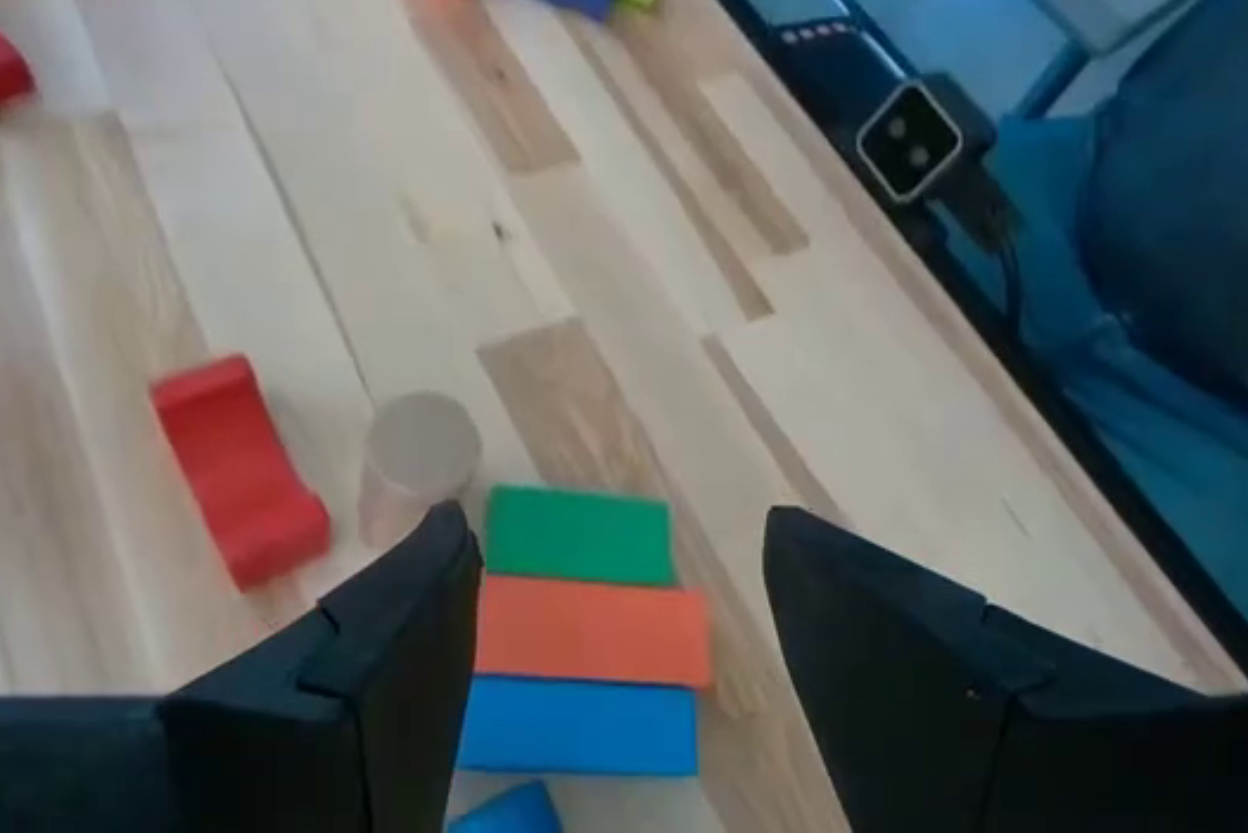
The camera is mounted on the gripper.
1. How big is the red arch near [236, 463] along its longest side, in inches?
2.6
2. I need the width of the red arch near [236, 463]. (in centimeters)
2.9
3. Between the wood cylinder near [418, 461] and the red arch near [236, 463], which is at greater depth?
red arch
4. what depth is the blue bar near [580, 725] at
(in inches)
8.7
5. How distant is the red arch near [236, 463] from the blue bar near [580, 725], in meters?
0.129
